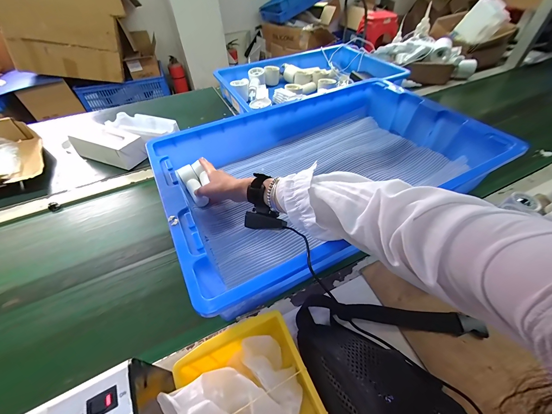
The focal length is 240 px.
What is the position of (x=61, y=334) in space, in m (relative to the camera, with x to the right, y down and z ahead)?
(-0.322, 0.192, 0.363)

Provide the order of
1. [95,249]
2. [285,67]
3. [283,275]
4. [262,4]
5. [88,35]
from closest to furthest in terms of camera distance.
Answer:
[283,275]
[95,249]
[285,67]
[88,35]
[262,4]

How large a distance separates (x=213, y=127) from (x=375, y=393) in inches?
20.93

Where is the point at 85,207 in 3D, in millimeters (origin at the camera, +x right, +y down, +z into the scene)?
(-420, 0, 532)

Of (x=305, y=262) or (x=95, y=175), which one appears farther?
(x=95, y=175)

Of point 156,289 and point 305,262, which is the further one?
point 156,289

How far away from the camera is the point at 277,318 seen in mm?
298

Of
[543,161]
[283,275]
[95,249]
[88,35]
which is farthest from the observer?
[88,35]

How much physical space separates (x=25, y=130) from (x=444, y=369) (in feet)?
3.536

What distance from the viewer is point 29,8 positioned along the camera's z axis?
1.388 metres

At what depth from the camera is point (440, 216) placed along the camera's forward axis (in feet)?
0.728

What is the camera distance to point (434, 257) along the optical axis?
21.8 centimetres

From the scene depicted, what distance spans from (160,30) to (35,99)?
3.337ft

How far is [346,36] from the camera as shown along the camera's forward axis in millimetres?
2051

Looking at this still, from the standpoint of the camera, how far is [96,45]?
1615mm

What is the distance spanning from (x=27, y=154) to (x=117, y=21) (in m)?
1.524

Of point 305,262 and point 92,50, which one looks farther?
point 92,50

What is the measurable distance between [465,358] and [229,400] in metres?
0.304

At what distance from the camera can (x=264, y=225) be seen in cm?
42.0

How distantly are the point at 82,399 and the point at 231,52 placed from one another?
2.638 metres

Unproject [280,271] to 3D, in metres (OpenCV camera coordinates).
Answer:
(0.006, 0.080, 0.302)

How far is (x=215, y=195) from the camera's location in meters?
0.447

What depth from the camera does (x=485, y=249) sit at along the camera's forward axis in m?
0.187
